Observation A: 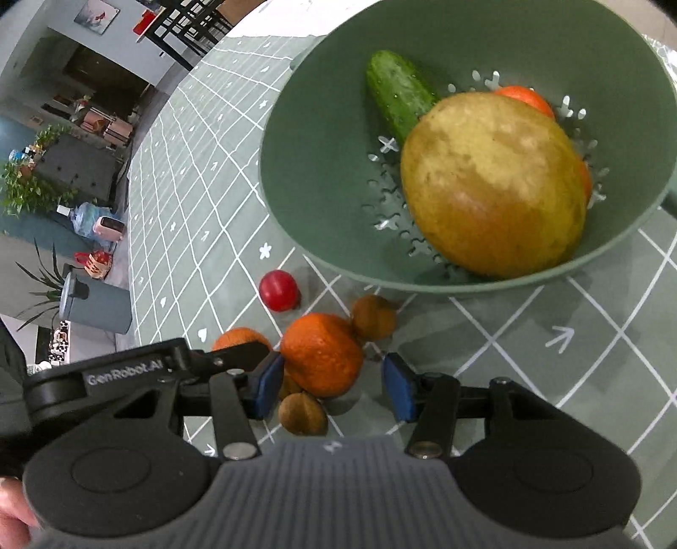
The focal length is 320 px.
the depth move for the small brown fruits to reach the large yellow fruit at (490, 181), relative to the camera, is closer
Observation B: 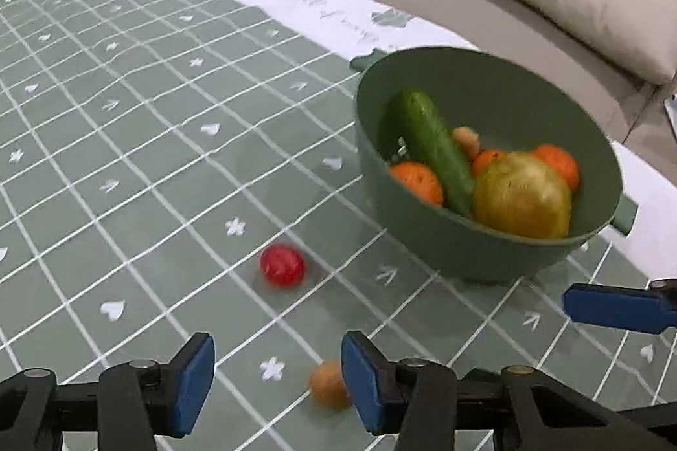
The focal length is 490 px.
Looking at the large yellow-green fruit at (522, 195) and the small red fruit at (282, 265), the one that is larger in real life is the large yellow-green fruit.
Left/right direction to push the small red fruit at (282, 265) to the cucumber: right.
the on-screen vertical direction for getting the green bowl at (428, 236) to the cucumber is up
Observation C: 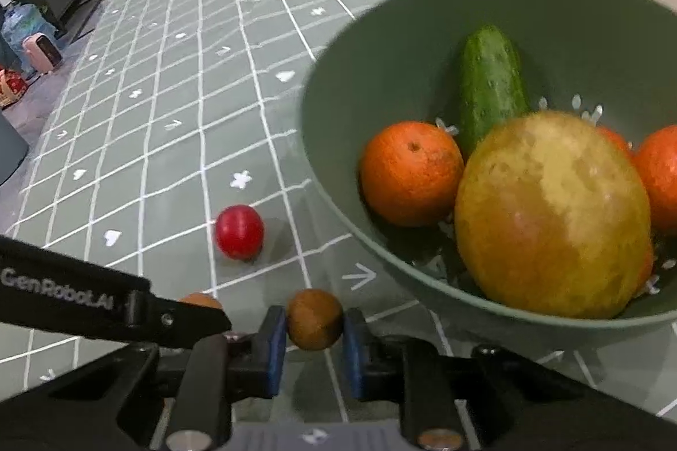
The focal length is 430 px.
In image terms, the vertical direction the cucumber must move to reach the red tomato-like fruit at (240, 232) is down.
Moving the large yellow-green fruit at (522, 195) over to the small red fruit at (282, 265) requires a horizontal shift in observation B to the left.
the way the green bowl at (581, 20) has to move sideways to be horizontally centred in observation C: left.
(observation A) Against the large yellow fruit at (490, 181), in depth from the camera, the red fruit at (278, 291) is farther.
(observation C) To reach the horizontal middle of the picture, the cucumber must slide left.
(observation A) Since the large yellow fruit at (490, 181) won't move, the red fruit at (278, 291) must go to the right in the image to meet it.
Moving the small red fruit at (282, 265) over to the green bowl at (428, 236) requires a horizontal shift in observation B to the right.
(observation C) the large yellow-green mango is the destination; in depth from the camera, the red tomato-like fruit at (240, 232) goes closer
